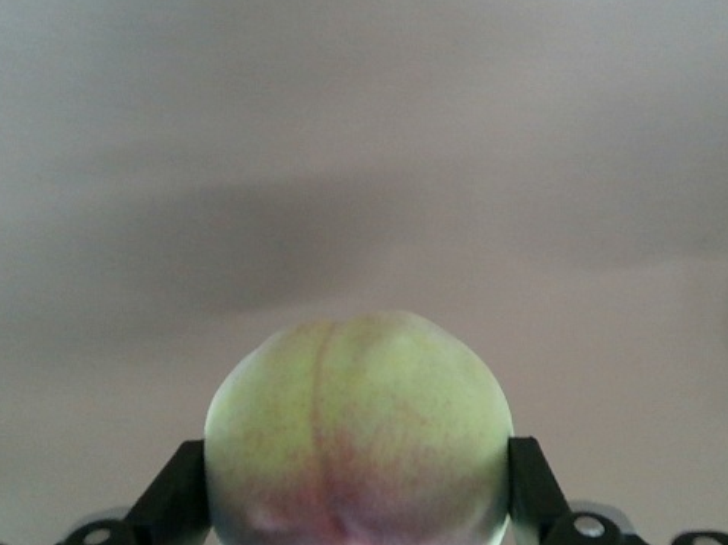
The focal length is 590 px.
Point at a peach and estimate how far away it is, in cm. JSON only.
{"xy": [357, 436], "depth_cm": 12.5}
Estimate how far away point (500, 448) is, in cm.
13.9
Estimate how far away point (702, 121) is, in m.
0.267
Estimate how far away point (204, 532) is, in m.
0.145
